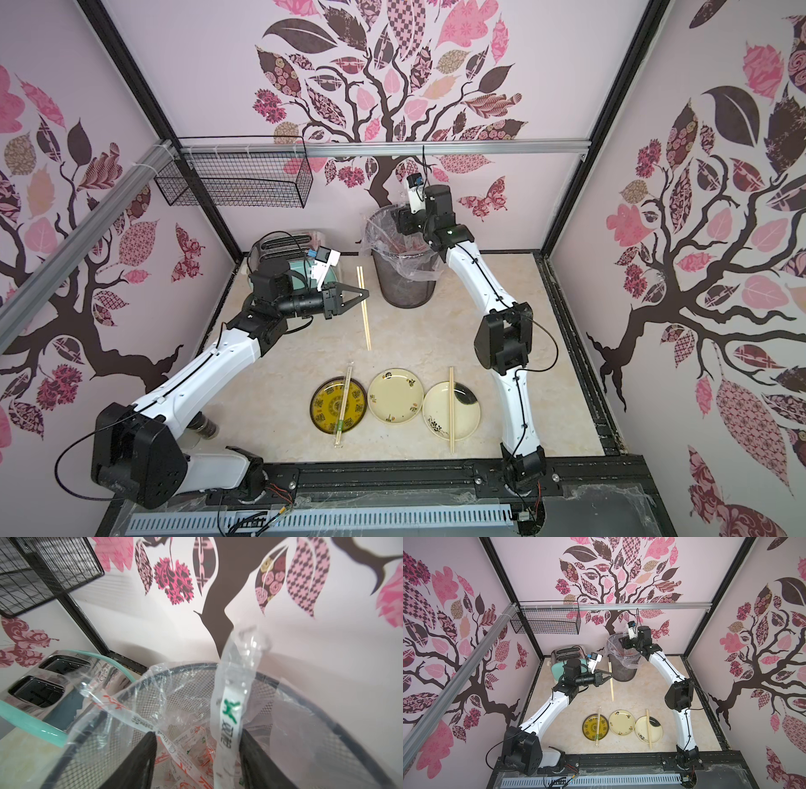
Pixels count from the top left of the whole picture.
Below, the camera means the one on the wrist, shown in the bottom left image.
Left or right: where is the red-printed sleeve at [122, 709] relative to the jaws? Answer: Left.
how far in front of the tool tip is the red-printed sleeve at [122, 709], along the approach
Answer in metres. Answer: 0.036 m.
